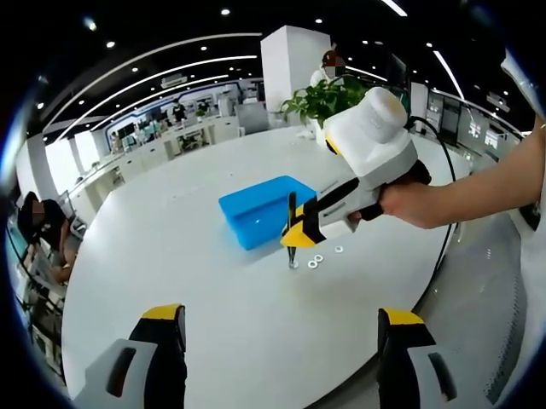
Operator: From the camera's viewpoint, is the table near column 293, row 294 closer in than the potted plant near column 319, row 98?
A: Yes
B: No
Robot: A
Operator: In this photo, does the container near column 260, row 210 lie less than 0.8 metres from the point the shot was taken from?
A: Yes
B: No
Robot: A
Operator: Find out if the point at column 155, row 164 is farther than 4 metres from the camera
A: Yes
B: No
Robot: B
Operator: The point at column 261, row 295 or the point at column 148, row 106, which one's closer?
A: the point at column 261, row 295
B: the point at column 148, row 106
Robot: A
